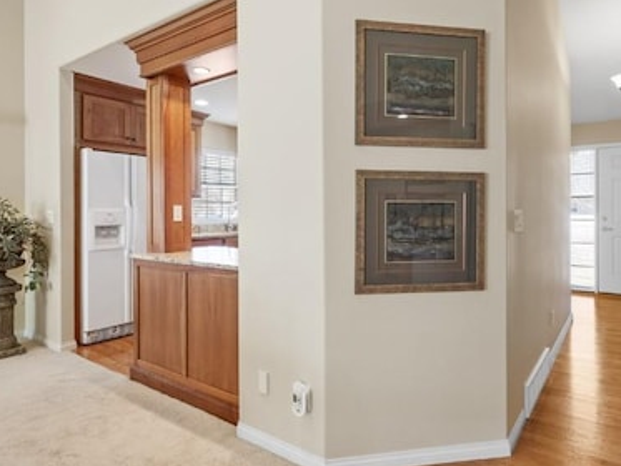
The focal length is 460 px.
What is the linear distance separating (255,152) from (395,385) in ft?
4.34

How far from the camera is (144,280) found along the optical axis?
3.29 m

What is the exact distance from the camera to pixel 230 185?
23.1ft

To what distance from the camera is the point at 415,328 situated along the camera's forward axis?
2.14 meters

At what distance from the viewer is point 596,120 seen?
597 centimetres

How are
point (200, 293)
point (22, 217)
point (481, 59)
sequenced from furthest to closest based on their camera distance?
point (22, 217) → point (200, 293) → point (481, 59)

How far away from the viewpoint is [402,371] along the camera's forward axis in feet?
7.04

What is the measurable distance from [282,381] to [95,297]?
262 cm

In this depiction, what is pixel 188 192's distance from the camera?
3.72 metres

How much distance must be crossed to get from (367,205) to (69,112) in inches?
127

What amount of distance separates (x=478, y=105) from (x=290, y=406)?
5.60 feet

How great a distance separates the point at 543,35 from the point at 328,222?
223cm

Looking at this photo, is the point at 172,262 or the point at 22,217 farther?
the point at 22,217

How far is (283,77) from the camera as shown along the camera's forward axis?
219cm

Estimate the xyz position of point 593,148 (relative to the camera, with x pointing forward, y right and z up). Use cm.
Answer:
(605, 396, 118)

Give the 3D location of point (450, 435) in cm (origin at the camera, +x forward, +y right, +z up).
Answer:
(218, 67, -95)

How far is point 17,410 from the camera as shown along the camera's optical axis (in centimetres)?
295

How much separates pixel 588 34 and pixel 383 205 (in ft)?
12.1

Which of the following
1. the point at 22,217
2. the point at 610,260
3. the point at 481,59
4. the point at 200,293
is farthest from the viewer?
the point at 610,260

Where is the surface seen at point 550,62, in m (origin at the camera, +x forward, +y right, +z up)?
(3.28, 1.83, 1.30)

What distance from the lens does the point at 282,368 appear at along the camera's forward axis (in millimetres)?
2305

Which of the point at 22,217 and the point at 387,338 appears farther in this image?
the point at 22,217

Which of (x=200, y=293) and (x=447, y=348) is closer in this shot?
(x=447, y=348)
